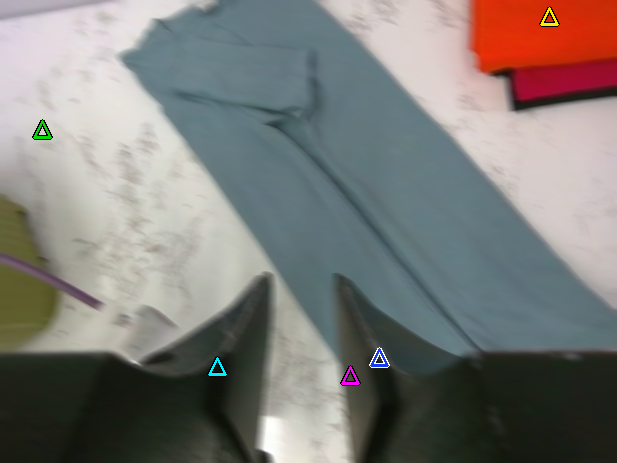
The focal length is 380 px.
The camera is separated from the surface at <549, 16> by 37.2 cm.
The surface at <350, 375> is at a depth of 10.3 cm.
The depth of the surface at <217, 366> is 6.7 cm.
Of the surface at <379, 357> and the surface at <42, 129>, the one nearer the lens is the surface at <379, 357>.
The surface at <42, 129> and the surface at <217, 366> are 68.5 cm apart.
